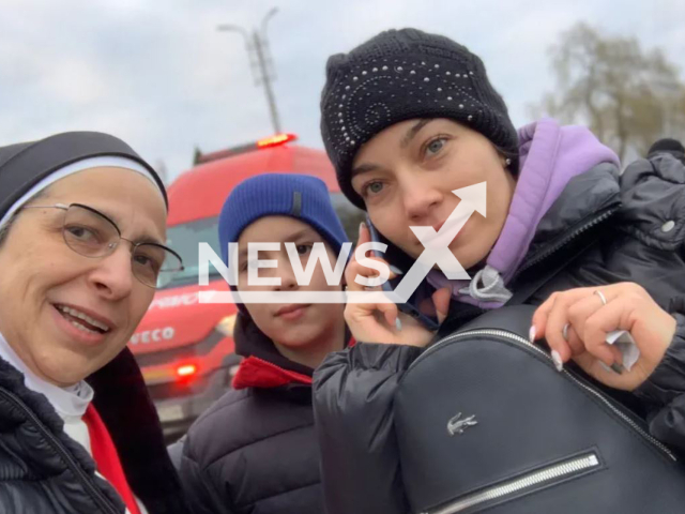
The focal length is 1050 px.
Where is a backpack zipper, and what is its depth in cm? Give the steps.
Pixel: (563, 372)
Opposite edges: (450, 335), (676, 457)
Apparent span = sqrt((676 - 450)^2 + (457 - 335)^2) = 257 px
Real span ≈ 22.9 cm
Distance = focal length * real span / apparent span = 1050 * 22.9 / 257 = 93.6 cm
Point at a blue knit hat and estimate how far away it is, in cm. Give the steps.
Pixel: (279, 203)
Opposite edges: (222, 209), (332, 206)
Apparent span = sqrt((332 - 222)^2 + (209 - 206)^2) = 110 px
Real span ≈ 15.4 cm
Distance = focal length * real span / apparent span = 1050 * 15.4 / 110 = 147.0 cm
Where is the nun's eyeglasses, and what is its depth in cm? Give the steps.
Pixel: (108, 238)
Opposite edges: (27, 206), (181, 270)
Apparent span = sqrt((181 - 27)^2 + (270 - 206)^2) = 167 px
Real span ≈ 18.0 cm
Distance = focal length * real span / apparent span = 1050 * 18.0 / 167 = 113.2 cm
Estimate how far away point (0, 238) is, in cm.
109.2
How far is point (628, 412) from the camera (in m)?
0.901
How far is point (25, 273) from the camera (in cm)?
107.9
